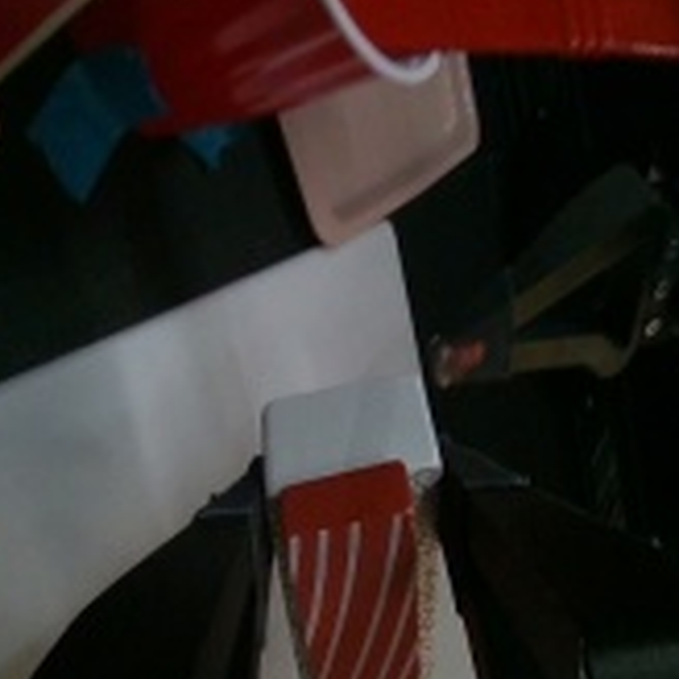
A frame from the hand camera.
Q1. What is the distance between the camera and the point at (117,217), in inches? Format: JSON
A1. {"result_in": 8.6}

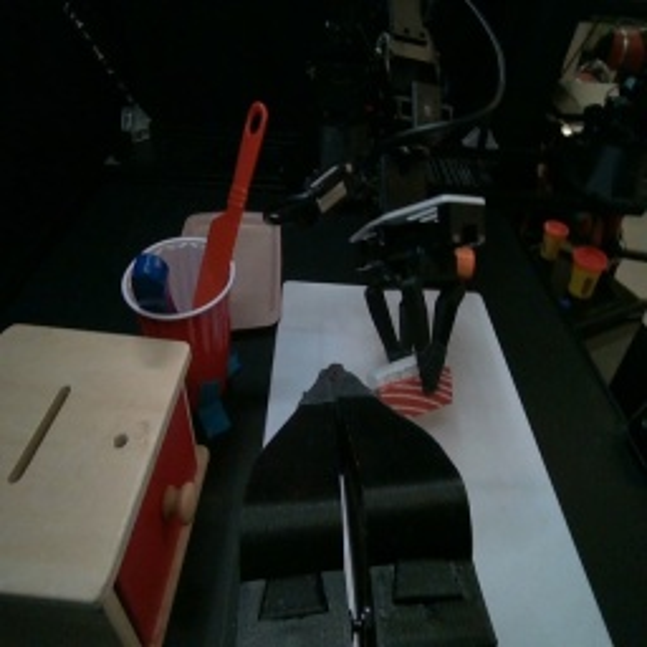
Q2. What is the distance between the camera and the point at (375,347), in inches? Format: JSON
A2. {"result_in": 17.6}

